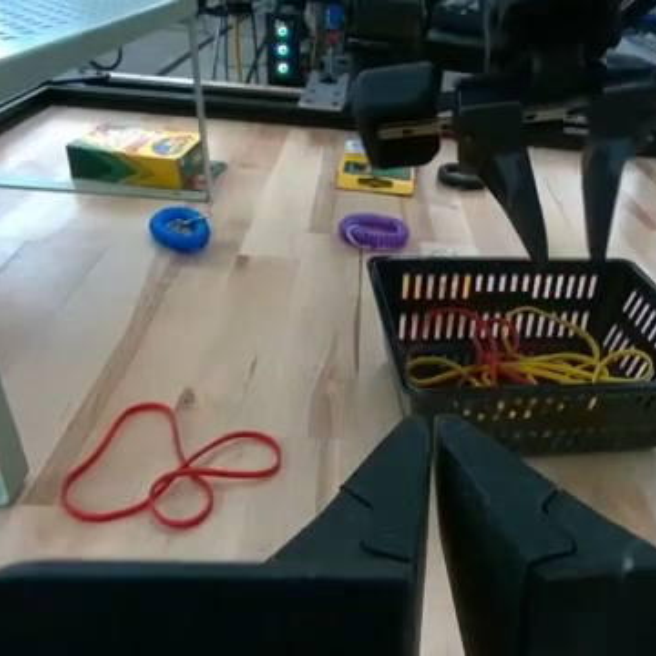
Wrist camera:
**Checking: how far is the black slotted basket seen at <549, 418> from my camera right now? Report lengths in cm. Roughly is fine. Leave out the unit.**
26

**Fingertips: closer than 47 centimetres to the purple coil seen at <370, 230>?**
Yes.

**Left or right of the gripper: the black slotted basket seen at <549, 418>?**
right

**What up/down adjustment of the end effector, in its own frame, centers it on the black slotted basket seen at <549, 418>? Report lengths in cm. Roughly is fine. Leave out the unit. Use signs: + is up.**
-7

